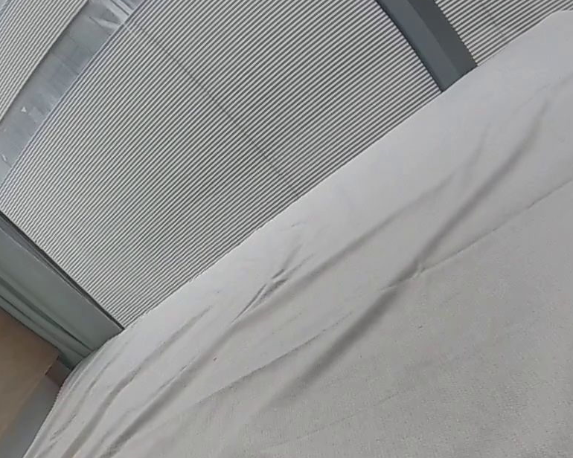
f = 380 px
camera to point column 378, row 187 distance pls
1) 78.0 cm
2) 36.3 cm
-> 1
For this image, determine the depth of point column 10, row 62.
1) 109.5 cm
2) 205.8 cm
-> 1
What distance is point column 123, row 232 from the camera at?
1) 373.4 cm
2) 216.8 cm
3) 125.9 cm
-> 3
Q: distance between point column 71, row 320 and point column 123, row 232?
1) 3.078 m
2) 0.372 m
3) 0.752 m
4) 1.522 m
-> 2
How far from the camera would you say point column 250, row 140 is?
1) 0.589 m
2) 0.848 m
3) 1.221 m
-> 3
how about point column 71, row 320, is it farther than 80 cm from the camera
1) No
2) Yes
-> 2
